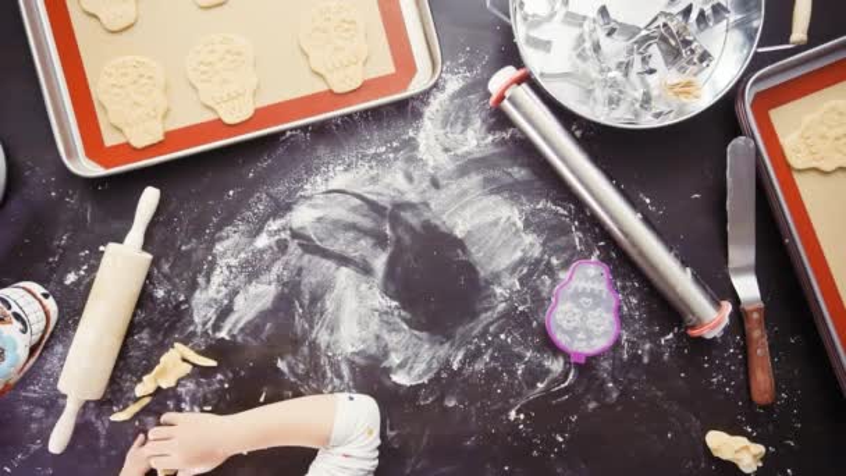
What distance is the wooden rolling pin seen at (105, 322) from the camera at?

The depth is 1.087 meters.

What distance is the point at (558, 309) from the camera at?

The depth is 1.133 meters.

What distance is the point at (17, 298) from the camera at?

The depth is 1.085 meters.

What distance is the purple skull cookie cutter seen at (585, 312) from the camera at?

The depth is 1.137 meters.

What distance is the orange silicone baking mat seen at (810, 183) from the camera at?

The depth is 1.137 meters.

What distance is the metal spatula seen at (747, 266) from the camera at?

The depth is 1.141 meters.

